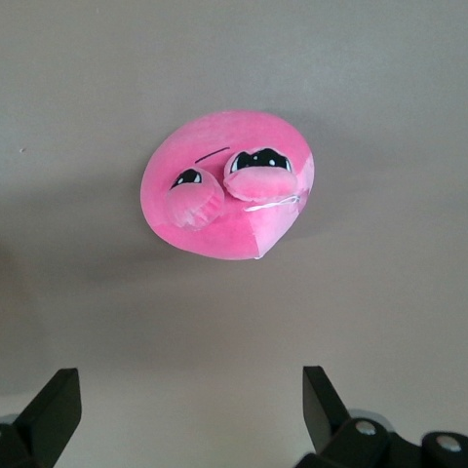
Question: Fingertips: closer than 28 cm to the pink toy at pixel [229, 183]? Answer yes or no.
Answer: Yes.

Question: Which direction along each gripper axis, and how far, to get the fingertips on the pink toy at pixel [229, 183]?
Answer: Right by 2.2 cm, up by 8.4 cm, forward by 14.2 cm.

